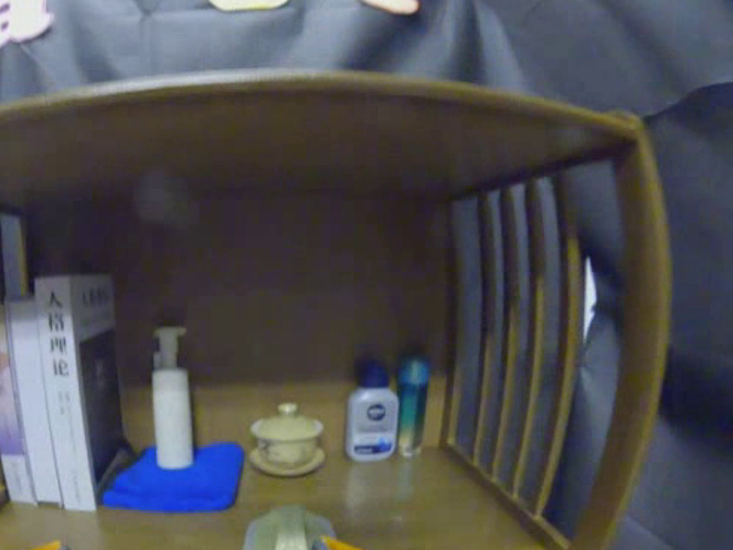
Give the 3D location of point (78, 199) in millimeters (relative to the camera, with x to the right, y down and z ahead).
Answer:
(-294, -105, 438)

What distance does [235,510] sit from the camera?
39.2cm

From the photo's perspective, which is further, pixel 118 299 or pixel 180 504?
pixel 118 299

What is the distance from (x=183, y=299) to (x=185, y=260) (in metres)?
0.05

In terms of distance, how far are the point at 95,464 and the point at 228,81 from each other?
404 millimetres

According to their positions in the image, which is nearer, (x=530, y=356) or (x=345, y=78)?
(x=345, y=78)

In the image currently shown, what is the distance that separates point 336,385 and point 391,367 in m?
0.07

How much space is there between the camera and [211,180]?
17.21 inches

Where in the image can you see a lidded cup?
(286, 437)

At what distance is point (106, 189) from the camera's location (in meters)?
0.41

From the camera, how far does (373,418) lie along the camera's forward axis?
1.764 feet

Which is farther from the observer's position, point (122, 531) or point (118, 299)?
point (118, 299)

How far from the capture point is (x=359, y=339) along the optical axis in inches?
22.61

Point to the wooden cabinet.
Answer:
(619, 312)

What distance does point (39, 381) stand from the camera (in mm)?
344

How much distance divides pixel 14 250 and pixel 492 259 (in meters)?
0.54

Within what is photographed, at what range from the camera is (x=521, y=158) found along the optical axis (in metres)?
0.37

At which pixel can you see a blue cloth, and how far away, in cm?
(177, 479), 41.4 cm

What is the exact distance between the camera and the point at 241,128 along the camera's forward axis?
0.954 ft

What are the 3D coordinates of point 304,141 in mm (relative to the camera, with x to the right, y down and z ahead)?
(-38, -111, 334)

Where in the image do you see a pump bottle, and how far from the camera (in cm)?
[173,402], 47.3 cm
